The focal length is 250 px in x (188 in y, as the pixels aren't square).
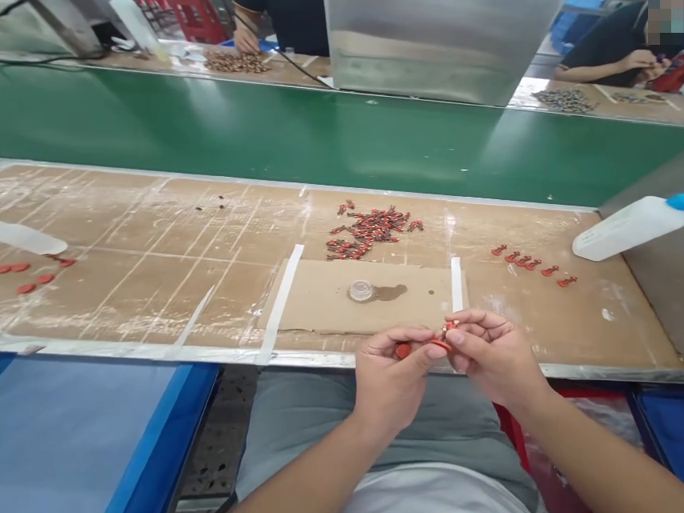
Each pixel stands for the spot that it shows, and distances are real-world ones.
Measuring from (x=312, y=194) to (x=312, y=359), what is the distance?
39.6 cm

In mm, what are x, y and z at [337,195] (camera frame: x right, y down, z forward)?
(-3, -168, 527)

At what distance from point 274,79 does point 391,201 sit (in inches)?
33.58

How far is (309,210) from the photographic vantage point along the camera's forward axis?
509 mm

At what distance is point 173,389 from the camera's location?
47.2 centimetres

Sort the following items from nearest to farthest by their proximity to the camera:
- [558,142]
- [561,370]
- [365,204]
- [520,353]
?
[520,353], [561,370], [365,204], [558,142]

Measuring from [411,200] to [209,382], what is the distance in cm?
63.8

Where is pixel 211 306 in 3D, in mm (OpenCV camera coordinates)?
(-183, 96, 422)

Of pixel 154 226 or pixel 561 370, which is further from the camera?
pixel 154 226

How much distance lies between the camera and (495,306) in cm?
35.6

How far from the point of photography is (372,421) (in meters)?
0.218

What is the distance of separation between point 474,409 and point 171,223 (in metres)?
0.664

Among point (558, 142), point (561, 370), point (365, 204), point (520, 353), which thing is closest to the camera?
point (520, 353)

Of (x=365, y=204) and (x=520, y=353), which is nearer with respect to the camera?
(x=520, y=353)

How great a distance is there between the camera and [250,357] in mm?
370

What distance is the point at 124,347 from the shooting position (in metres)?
0.411

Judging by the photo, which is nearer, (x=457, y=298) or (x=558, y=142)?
(x=457, y=298)

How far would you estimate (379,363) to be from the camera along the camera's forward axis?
0.772ft

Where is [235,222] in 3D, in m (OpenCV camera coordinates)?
(-0.187, -0.084, 0.515)

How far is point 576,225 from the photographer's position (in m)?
0.431

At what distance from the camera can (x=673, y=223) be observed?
26.4cm

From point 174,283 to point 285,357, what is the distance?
23.7cm

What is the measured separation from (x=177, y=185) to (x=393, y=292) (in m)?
0.528
